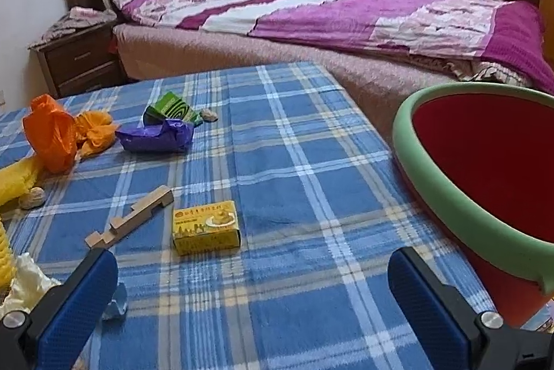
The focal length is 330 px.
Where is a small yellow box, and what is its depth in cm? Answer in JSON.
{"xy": [205, 227], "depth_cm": 19.8}
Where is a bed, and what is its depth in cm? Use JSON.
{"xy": [357, 20], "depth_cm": 79.6}
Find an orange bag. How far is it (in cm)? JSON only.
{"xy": [53, 133], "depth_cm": 26.5}
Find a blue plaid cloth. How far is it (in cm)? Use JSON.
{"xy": [250, 347], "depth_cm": 14.5}
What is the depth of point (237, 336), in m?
0.151
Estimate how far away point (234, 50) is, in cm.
100.9
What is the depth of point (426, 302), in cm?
7.8
